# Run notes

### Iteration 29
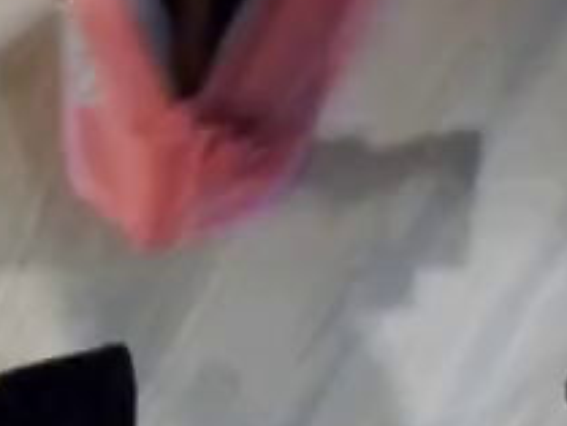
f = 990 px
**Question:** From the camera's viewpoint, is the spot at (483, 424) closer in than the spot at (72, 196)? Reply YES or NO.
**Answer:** NO

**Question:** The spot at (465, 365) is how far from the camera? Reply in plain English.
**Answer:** The depth of the spot at (465, 365) is 40.3 centimetres.

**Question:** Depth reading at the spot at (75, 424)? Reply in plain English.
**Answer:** Along the camera's viewing axis, the spot at (75, 424) is 16.3 centimetres out.

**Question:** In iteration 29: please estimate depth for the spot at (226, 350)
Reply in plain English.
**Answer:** The range from the camera to the spot at (226, 350) is 38.1 centimetres.


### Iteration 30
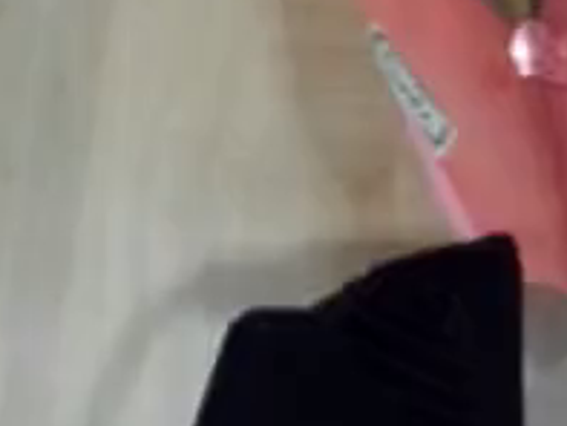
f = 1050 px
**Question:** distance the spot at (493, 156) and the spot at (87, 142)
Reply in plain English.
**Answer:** The distance separating the spot at (493, 156) and the spot at (87, 142) is roughly 13.5 centimetres.

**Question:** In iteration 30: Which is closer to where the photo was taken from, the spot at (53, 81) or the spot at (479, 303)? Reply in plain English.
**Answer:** Of the spot at (479, 303) and the spot at (53, 81), the one nearer the lens is the spot at (479, 303).

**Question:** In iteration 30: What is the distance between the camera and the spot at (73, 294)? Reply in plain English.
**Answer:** The spot at (73, 294) is at a depth of 33.0 centimetres.

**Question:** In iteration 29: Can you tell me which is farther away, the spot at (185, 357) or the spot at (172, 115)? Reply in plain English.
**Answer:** When the spot at (185, 357) and the spot at (172, 115) are compared by camera distance, the farther is the spot at (185, 357).

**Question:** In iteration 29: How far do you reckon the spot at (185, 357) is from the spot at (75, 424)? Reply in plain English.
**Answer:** Going straight from the spot at (185, 357) to the spot at (75, 424) covers 21.7 centimetres.

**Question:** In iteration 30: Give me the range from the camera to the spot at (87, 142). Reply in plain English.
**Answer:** Along the camera's viewing axis, the spot at (87, 142) is 33.6 centimetres out.

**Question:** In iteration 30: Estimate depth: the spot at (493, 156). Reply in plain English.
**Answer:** Looking through the camera, the spot at (493, 156) is about 25.6 centimetres away.

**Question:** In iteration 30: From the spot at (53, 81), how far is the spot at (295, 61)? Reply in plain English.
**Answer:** The spot at (295, 61) lies at a distance from the spot at (53, 81) of about 7.3 centimetres.

